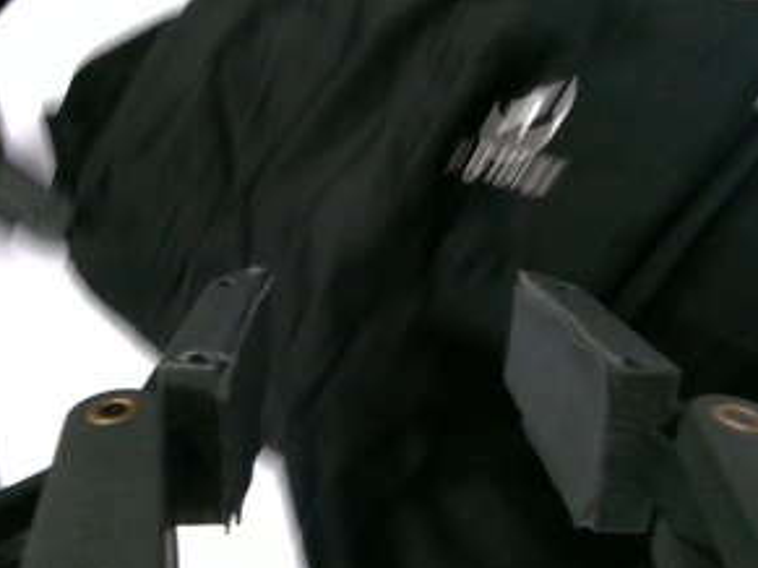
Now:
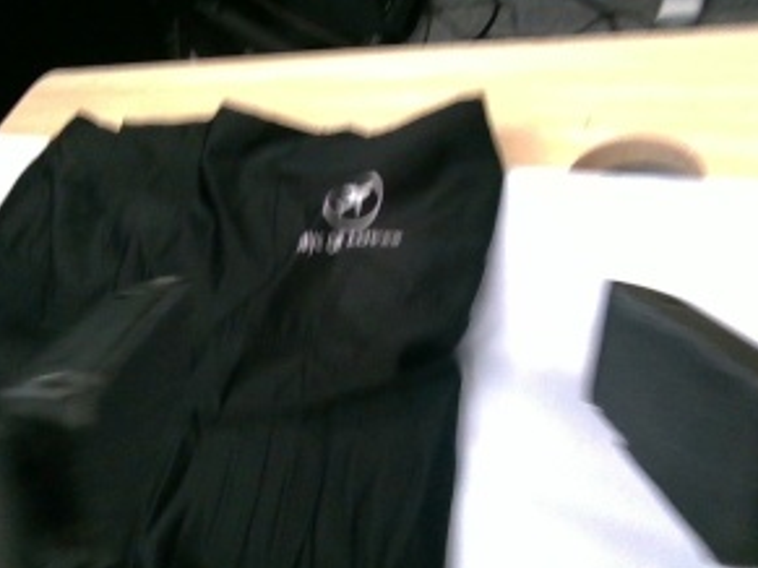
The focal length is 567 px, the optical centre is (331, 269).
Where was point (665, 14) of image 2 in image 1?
out of view
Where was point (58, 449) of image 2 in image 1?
on the gripper
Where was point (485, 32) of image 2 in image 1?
out of view
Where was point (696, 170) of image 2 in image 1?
out of view
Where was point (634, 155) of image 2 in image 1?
out of view
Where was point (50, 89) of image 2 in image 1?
out of view
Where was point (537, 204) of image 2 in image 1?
out of view
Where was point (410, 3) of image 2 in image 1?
out of view
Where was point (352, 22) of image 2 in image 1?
out of view
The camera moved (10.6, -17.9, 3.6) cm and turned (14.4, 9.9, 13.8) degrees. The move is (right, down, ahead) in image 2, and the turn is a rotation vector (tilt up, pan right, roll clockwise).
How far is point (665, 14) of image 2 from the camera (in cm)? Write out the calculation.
Same point in image 1: out of view, so can't triangulate
Depth ≈ 104.3 cm
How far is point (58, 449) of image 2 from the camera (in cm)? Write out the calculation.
Same point in image 1: it moves with the camera, so can't triangulate
Depth ≈ 5.7 cm
